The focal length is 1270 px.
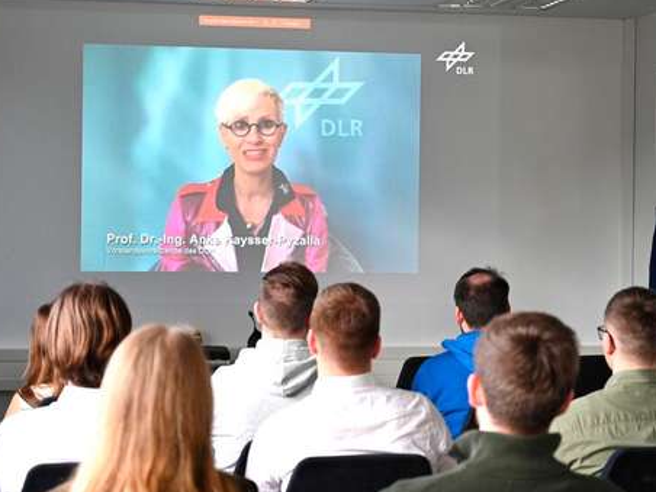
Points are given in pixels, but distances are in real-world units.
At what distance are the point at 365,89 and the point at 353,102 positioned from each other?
0.12 m

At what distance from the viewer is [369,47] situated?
8415mm

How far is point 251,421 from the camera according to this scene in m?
3.75

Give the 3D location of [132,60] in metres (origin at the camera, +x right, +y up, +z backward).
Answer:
(-1.25, 1.19, -8.18)

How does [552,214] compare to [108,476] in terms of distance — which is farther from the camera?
[552,214]

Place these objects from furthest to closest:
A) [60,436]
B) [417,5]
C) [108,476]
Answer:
[417,5] → [60,436] → [108,476]

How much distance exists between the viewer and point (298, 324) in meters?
3.98

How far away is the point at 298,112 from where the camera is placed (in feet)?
27.4

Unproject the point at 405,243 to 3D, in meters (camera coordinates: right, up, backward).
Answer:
(0.52, 0.02, -8.50)

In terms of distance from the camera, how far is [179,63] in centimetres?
824

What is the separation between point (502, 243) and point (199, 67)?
2.36m

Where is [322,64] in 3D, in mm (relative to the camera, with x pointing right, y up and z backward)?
(-34, 1199, -8387)

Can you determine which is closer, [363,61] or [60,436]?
[60,436]

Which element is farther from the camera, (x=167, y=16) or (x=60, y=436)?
(x=167, y=16)

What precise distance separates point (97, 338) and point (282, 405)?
2.11 feet

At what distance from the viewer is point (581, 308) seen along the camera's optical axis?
8.79 m

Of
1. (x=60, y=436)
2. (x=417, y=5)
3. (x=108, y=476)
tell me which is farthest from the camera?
(x=417, y=5)

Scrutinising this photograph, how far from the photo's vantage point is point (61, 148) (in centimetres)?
814

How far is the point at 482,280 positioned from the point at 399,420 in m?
1.47

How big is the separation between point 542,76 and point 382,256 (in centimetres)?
167

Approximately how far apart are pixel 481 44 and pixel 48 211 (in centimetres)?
307

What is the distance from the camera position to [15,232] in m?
8.10

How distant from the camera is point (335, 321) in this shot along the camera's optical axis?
323 cm
